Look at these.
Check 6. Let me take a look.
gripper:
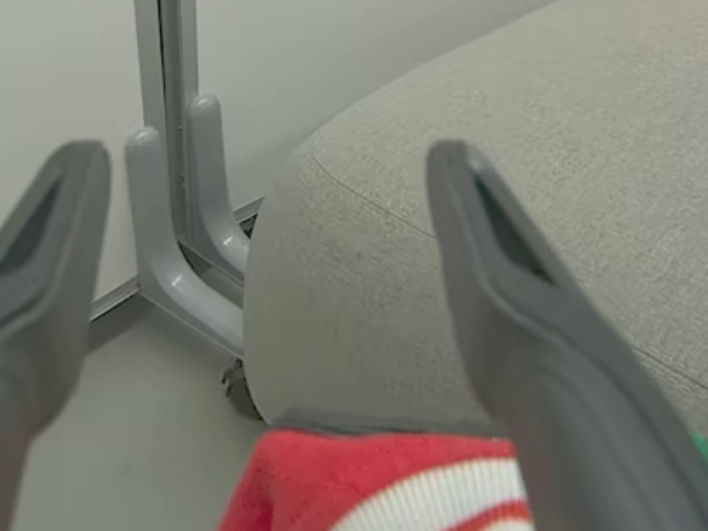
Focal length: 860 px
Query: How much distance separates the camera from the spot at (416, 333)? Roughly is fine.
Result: That's 51 centimeters.
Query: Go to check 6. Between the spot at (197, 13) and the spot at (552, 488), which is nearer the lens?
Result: The spot at (552, 488) is nearer.
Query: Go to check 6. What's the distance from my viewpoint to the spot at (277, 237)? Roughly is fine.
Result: Roughly 59 centimeters from the viewpoint.
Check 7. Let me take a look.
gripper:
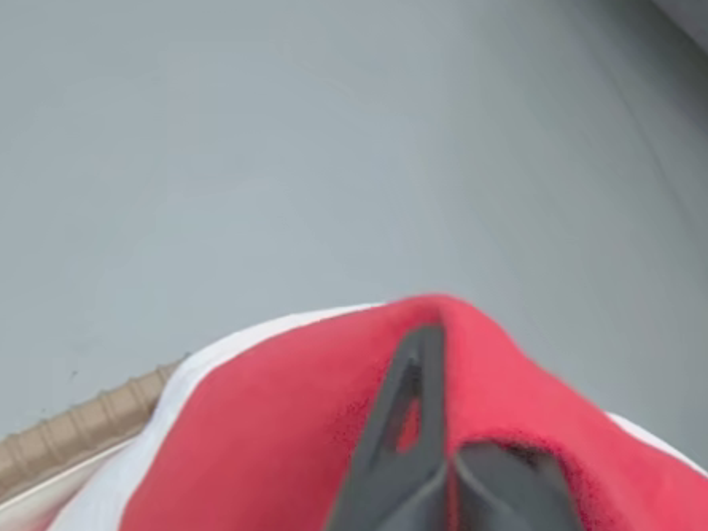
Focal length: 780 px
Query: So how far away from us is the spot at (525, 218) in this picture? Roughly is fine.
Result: 40 centimeters.
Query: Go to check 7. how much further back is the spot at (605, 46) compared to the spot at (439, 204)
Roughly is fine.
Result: That's about 7 centimeters.
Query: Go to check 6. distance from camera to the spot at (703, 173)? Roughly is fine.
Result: I'd estimate 51 centimeters.
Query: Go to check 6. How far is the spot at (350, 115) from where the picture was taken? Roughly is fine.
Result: Roughly 61 centimeters from the viewpoint.
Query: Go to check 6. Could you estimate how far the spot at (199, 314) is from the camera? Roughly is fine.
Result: Its depth is about 84 centimeters.
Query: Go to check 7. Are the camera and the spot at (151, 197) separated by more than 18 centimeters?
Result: Yes
